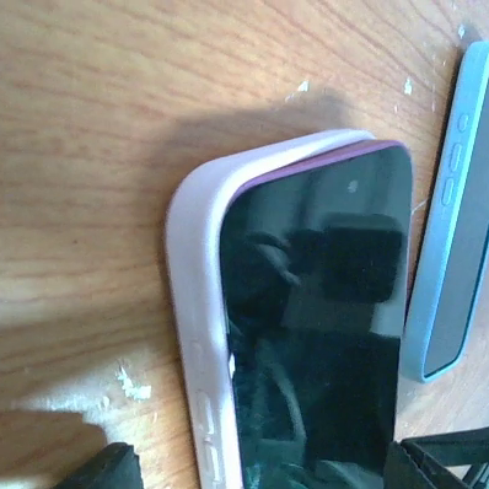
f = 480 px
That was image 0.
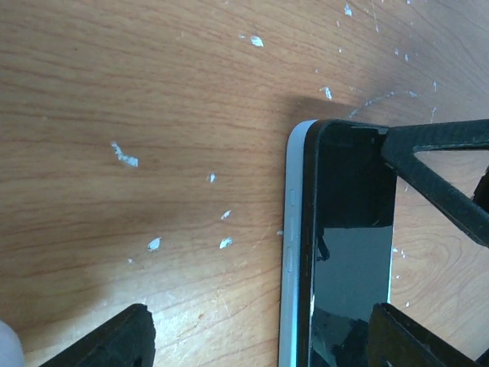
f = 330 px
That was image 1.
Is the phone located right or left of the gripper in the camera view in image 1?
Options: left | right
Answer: right
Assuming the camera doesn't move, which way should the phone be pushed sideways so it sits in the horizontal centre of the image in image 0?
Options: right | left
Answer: left
